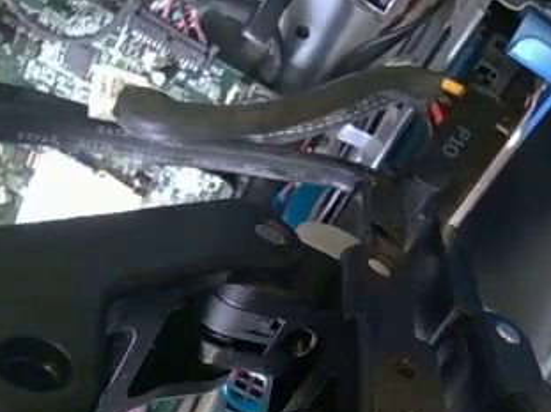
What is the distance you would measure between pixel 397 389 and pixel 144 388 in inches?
1.43

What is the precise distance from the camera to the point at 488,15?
0.14m

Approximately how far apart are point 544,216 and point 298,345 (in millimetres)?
144

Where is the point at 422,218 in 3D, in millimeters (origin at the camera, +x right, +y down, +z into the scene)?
(30, 3, 143)

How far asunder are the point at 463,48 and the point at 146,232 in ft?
0.26

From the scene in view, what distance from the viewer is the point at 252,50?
11.52 inches

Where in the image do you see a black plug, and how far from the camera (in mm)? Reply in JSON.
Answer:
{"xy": [440, 135], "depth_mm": 146}

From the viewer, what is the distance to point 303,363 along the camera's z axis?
10.9cm

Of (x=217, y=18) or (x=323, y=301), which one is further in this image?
(x=217, y=18)

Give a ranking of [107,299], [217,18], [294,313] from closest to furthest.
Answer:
[107,299], [294,313], [217,18]

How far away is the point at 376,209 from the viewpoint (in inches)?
5.39

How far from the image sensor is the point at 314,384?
0.10 metres

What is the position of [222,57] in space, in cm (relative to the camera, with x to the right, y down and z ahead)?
(-2.0, -5.9, 29.2)

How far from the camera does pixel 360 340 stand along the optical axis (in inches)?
3.63

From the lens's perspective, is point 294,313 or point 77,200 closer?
point 294,313

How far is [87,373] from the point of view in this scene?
2.83 inches

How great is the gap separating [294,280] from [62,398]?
46 millimetres

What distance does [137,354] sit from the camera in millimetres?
96

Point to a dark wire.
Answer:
[259,121]
